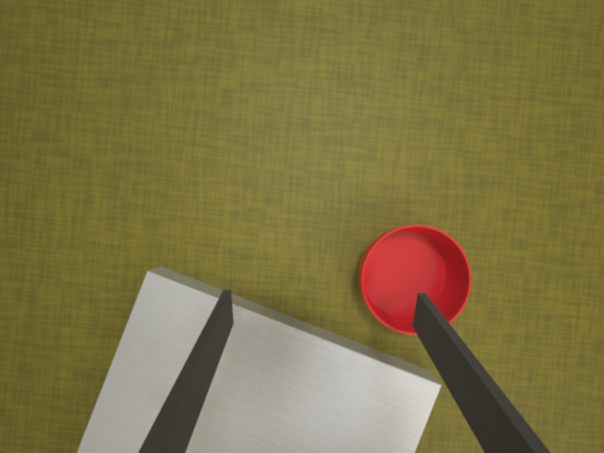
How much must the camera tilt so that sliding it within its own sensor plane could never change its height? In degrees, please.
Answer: 1
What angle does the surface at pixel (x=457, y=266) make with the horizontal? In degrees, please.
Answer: 82
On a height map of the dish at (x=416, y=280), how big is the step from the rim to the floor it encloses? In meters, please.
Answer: 0.02
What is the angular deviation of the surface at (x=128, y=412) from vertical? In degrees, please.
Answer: 90
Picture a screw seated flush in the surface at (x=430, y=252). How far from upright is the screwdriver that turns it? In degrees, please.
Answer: 0
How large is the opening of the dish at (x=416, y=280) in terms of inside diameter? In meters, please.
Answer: 0.06
